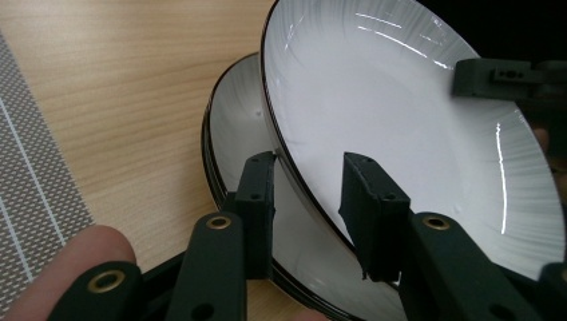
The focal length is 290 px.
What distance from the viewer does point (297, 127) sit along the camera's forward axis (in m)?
0.140

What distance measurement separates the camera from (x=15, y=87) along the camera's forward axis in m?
0.145

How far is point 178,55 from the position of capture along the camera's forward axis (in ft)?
0.679

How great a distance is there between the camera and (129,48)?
19.1cm

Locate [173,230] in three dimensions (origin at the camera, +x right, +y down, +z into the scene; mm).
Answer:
(-53, 33, 138)

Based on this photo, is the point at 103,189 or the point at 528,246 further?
the point at 528,246

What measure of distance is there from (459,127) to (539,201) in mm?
63

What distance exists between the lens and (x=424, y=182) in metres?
0.171

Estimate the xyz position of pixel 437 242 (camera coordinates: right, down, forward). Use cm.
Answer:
(3.3, 1.8, 6.2)

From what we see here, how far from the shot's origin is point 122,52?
187 millimetres

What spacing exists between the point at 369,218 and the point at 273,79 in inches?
3.16

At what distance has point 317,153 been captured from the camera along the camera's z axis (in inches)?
5.54

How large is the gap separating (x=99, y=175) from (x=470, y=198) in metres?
0.207

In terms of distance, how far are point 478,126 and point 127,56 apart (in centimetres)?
24.0

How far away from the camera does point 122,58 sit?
0.185 metres

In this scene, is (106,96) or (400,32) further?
(400,32)

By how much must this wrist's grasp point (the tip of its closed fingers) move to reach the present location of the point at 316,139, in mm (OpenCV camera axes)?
(7, -18, 32)

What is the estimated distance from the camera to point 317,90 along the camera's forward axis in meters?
0.164

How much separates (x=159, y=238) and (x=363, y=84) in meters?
0.145

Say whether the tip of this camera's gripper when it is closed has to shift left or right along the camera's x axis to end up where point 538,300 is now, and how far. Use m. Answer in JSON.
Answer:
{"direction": "right", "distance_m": 0.042}

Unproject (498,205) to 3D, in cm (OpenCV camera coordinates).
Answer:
(13.0, 2.7, 17.5)

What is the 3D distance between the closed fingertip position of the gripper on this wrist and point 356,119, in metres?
0.072

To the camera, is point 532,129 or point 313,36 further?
point 532,129

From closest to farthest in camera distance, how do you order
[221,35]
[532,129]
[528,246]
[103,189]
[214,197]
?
1. [214,197]
2. [103,189]
3. [528,246]
4. [532,129]
5. [221,35]

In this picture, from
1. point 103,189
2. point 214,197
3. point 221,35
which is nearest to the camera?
point 214,197

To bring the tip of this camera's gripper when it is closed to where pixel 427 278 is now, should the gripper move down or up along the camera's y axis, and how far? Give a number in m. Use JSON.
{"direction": "down", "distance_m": 0.016}

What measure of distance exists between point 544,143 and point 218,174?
0.214 meters
